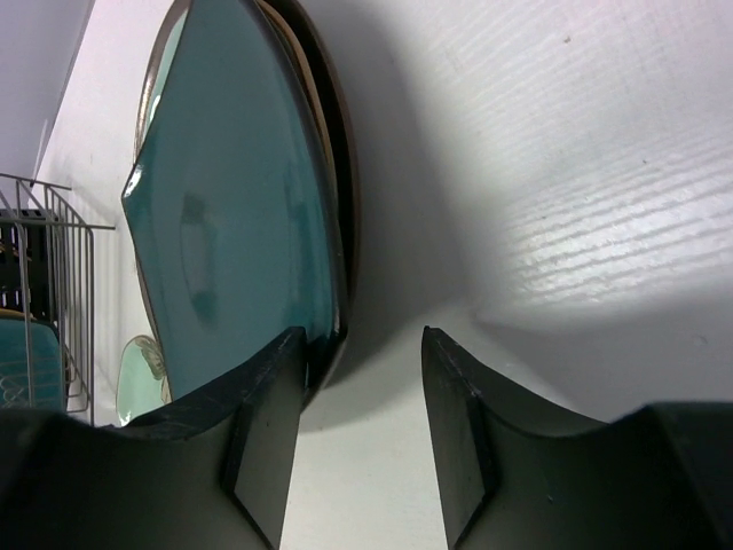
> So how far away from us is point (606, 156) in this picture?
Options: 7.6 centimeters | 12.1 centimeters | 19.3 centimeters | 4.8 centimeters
12.1 centimeters
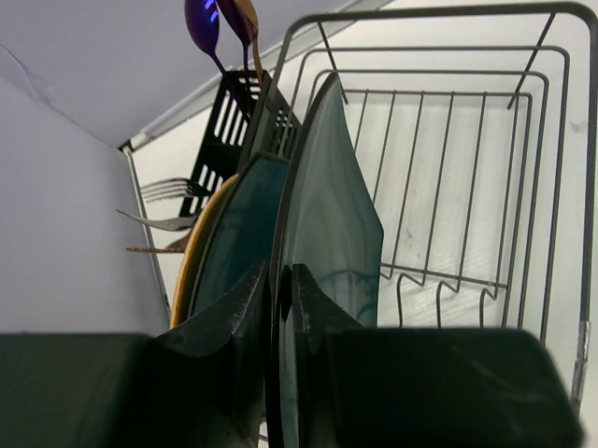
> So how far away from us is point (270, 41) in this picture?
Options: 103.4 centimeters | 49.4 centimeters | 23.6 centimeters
49.4 centimeters
